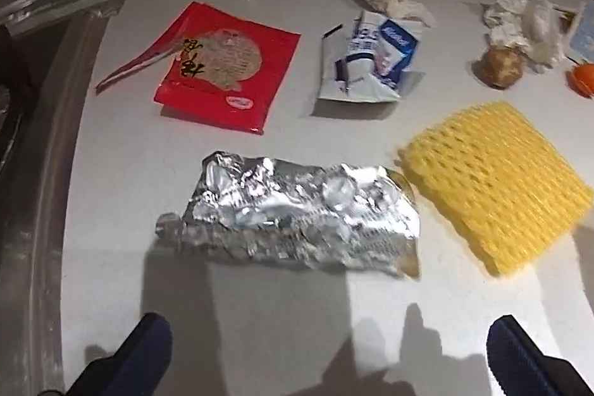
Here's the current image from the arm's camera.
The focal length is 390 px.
Imagine showing someone this image flipped left-to-right; which object would they see farther right, the wipes pouch or the small orange at pixel (x=589, y=78)?
Answer:
the wipes pouch
Starting at the middle of the photo, does the path to the sink at pixel (x=54, y=152) head away from or towards the left border?
Answer:
towards
Would pushing the wipes pouch toward the red packet at pixel (x=222, y=62) send it rightward in this image?
Answer:
no
Mirror this picture across its horizontal midline: is the small orange at pixel (x=589, y=78) now left or right of centre?
Answer:
right
